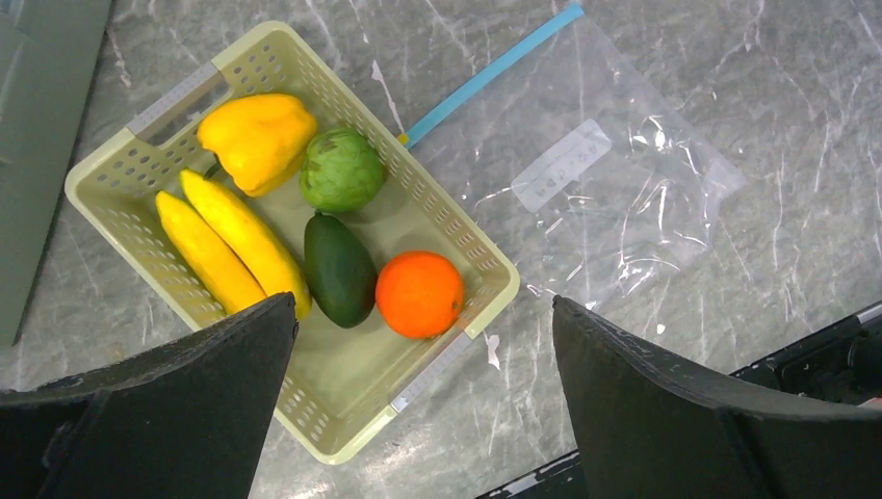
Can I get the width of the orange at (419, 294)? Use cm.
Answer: roughly 7.3 cm
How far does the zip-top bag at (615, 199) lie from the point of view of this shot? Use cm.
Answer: Close to 46.5 cm.
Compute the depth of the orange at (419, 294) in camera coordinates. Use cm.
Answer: I'd say 36.0 cm.
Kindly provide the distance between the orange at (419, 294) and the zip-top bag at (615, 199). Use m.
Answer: I get 0.241 m.
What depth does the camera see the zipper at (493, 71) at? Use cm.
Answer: I'd say 46.0 cm.
